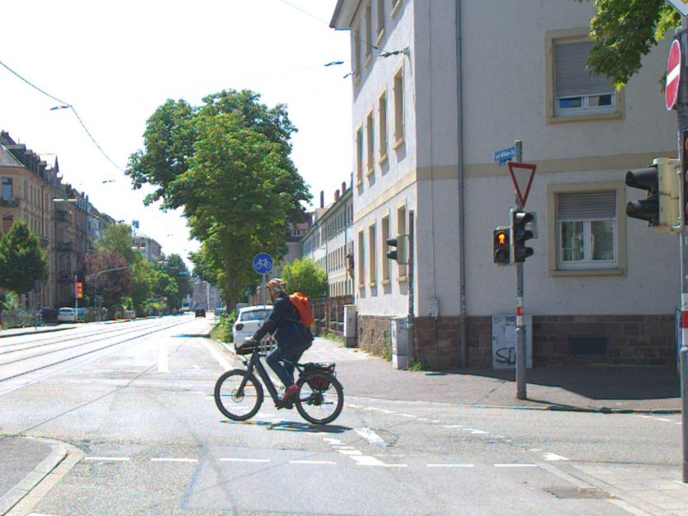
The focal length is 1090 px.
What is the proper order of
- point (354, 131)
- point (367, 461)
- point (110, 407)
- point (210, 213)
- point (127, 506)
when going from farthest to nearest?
point (210, 213) > point (354, 131) > point (110, 407) > point (367, 461) > point (127, 506)

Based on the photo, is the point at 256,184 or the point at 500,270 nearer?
the point at 500,270

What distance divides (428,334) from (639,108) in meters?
6.03

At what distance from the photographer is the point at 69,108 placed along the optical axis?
23900 millimetres

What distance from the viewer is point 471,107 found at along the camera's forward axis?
23.5 meters

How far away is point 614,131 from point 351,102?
14037mm

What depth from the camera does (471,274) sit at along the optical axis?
76.5 ft

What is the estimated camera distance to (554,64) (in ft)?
75.7

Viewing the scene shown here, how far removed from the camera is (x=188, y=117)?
6364 centimetres

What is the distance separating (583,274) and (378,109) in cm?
850

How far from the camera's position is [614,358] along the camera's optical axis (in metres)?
22.5

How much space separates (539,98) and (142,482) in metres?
15.7

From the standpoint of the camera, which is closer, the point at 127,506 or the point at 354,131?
the point at 127,506

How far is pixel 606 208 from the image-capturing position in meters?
22.8

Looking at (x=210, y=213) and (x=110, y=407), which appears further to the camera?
(x=210, y=213)

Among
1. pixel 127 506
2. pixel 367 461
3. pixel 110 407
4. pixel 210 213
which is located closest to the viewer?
pixel 127 506

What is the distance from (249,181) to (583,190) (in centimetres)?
3126

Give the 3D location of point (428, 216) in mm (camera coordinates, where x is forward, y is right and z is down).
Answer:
(23581, 1787, -837)

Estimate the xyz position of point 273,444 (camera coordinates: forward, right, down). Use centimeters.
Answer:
(1225, -80, 201)

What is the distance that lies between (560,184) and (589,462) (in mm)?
12219

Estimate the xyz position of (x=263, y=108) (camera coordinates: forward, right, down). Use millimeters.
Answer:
(65007, -4791, -8444)

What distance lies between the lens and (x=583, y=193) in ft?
75.3

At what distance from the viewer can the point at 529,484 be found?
9.86 metres
